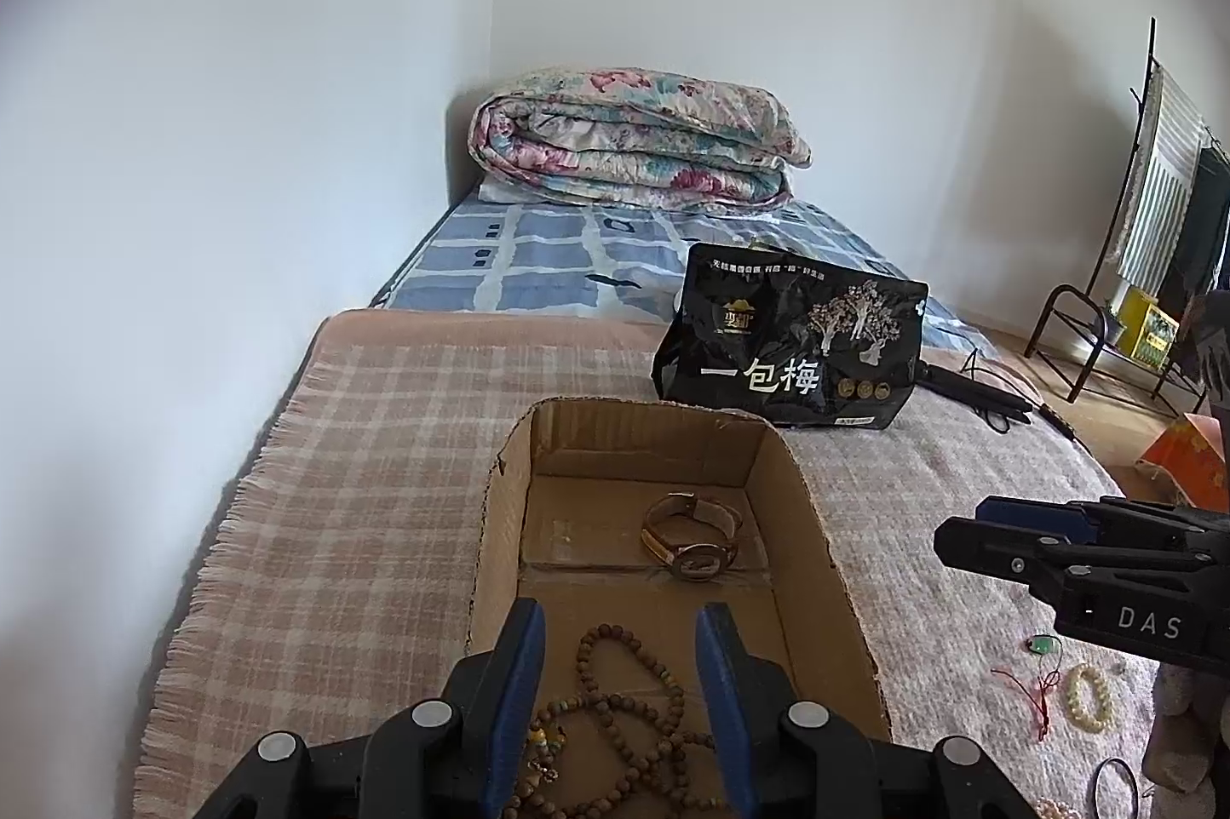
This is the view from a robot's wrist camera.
<question>would the brown leather-strapped wristwatch be more than 10 cm across</question>
<answer>no</answer>
<question>Calculate the distance from the brown leather-strapped wristwatch near (692, 561) to the box near (578, 472). (in centimetres)</question>
<answer>My estimate is 10.7 cm.</answer>
<question>Nearer to camera: the box near (578, 472), or the brown leather-strapped wristwatch?</question>
<answer>Pretty sure it's the brown leather-strapped wristwatch.</answer>
